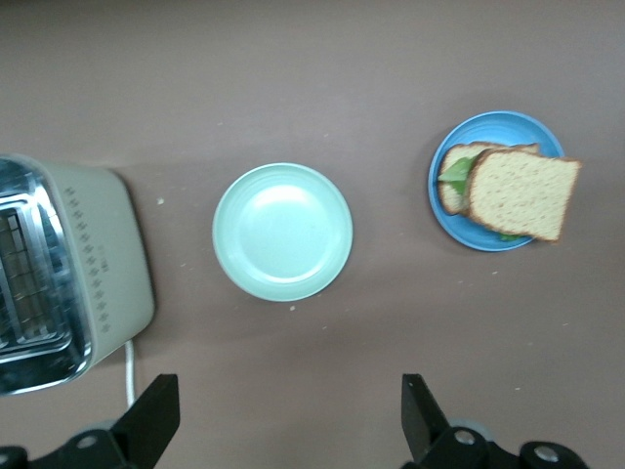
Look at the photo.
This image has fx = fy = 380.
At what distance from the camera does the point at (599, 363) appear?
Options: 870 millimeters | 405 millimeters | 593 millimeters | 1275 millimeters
593 millimeters
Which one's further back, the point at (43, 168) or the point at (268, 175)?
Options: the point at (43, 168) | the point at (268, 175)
the point at (268, 175)
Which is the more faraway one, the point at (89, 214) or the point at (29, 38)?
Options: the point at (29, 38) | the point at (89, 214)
the point at (29, 38)
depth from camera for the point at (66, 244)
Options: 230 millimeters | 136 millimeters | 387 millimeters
387 millimeters
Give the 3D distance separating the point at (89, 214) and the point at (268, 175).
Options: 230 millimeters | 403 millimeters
230 millimeters
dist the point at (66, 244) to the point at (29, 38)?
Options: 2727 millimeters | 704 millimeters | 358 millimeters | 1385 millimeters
358 millimeters
